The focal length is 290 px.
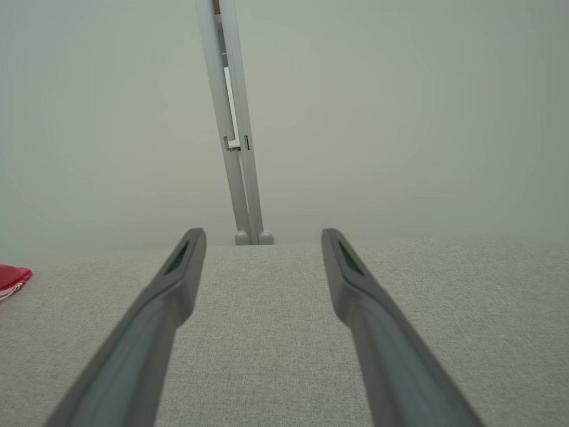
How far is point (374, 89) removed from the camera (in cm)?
65.0

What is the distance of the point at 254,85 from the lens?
65.5cm

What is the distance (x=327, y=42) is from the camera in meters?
0.616

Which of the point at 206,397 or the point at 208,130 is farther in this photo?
the point at 208,130

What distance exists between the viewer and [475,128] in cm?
67.5

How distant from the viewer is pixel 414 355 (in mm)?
65

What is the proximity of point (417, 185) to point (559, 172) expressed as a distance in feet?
1.013

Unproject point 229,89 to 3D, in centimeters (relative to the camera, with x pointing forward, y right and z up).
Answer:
(67.2, -12.9, 29.0)

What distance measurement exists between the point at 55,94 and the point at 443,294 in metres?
0.926

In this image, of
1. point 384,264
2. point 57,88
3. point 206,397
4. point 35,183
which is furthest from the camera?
point 35,183

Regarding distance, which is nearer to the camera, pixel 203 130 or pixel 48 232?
pixel 203 130

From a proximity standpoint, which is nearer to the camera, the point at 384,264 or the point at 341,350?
the point at 341,350

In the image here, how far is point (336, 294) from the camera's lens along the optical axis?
0.296 feet

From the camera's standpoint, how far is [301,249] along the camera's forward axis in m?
0.477

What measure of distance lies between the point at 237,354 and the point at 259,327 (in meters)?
0.039

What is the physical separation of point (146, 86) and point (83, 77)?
166mm

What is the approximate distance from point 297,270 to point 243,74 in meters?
0.469

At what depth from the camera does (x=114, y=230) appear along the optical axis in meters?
0.842

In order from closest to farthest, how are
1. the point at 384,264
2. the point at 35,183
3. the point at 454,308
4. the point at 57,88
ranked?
1. the point at 454,308
2. the point at 384,264
3. the point at 57,88
4. the point at 35,183

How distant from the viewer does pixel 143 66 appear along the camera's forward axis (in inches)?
25.68

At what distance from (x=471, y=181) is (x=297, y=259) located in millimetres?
521

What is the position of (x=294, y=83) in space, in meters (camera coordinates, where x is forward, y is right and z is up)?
(0.651, 0.021, 0.286)

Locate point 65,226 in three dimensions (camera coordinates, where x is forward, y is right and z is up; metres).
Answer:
(0.844, -0.684, -0.041)
